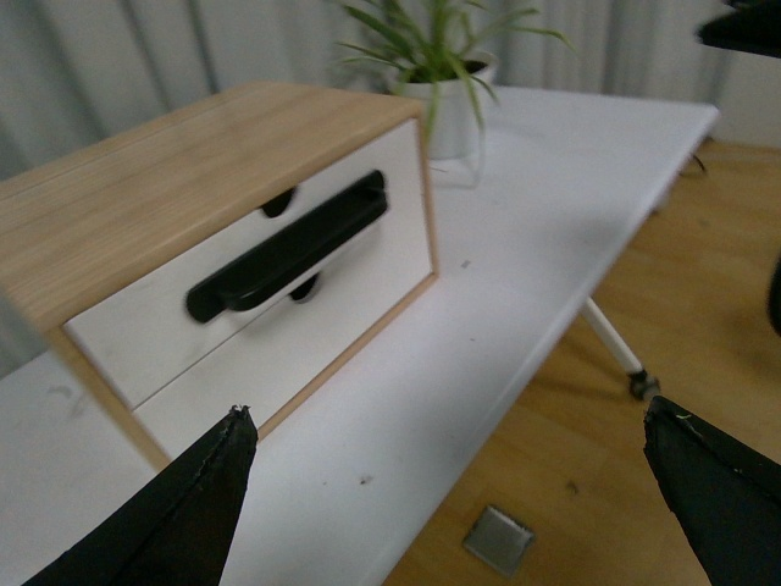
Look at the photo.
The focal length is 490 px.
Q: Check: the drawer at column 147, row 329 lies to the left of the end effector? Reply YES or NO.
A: YES.
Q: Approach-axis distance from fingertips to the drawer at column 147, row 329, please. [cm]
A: 18cm.
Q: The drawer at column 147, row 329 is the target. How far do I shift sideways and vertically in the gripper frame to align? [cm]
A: Left: 16cm and down: 10cm.
